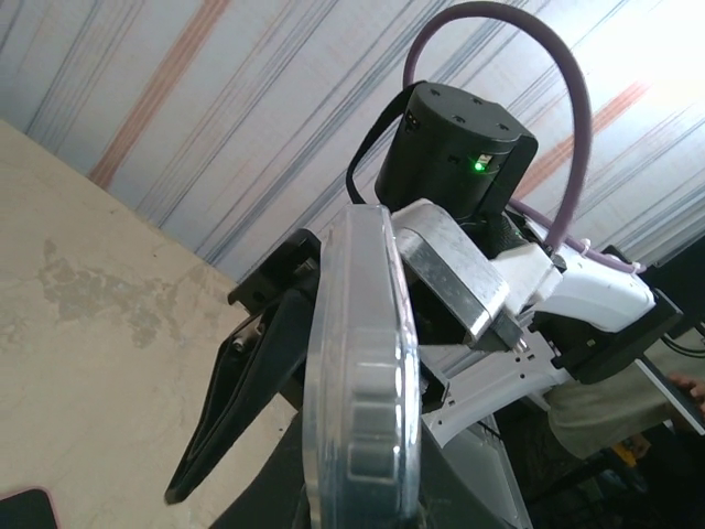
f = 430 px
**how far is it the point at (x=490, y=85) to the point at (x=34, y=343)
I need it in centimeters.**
Around 66.5 centimeters.

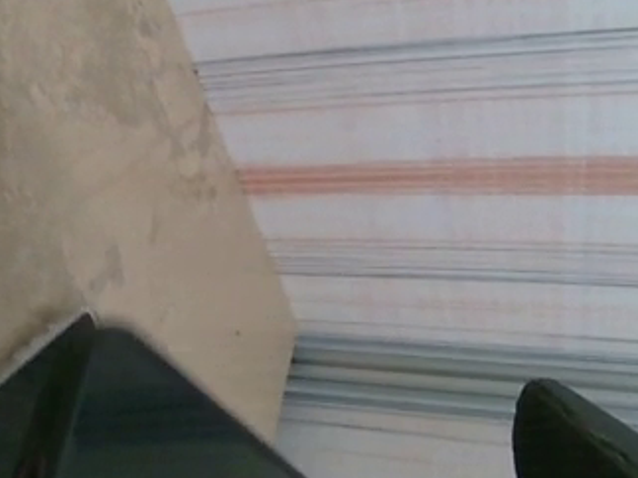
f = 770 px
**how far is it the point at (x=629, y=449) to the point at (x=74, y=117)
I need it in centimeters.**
Around 41.4 centimeters.

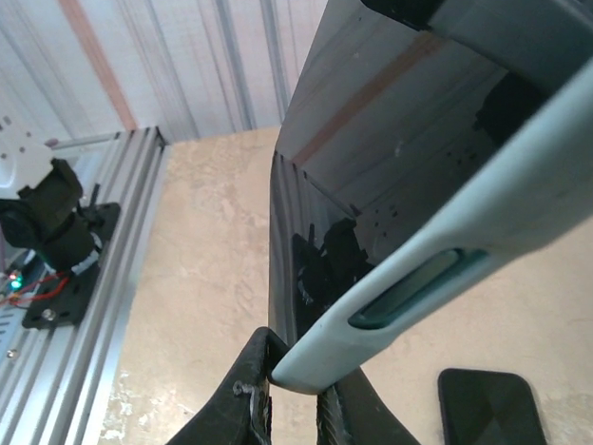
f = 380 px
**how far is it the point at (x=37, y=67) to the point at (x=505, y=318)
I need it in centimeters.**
Around 77.8 centimeters.

